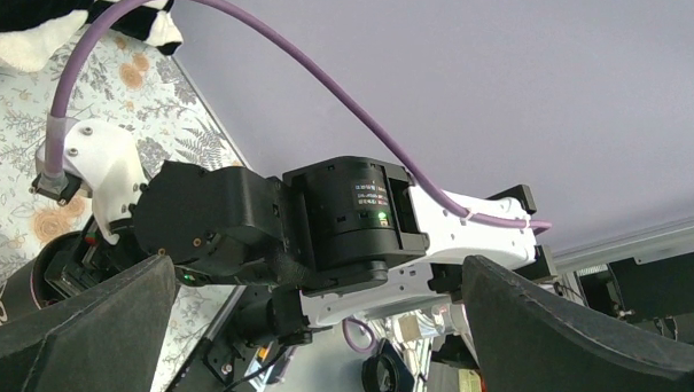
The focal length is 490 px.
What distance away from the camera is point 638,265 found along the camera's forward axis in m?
0.97

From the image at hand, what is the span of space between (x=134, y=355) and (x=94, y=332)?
23 millimetres

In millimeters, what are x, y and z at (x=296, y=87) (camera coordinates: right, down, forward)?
(-92, -196, 891)

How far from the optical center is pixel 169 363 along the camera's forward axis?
613 millimetres

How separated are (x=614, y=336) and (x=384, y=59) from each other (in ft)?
2.57

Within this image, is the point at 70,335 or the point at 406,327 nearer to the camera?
the point at 70,335

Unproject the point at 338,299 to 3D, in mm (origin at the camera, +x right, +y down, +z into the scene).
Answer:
(-11, 131, 623)

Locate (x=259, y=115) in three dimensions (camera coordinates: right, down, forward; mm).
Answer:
(-167, -154, 934)

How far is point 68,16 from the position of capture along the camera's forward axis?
542 millimetres

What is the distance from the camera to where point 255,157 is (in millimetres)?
961

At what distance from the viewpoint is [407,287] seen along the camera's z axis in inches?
21.58

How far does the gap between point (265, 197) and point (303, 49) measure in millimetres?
618

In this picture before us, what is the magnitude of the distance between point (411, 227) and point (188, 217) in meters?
0.15

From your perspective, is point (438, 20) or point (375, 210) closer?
point (375, 210)

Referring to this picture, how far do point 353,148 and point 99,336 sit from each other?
841 mm

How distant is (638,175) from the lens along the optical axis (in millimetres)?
831

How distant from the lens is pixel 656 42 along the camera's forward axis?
0.72m

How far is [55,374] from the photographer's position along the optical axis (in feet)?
0.27

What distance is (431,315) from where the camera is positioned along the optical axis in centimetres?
112.7

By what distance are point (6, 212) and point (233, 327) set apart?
0.34 meters

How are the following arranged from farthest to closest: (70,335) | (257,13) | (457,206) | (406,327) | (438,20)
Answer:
(406,327) → (257,13) → (438,20) → (457,206) → (70,335)

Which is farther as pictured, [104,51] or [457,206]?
[104,51]

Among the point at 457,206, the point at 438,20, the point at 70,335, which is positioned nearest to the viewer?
the point at 70,335
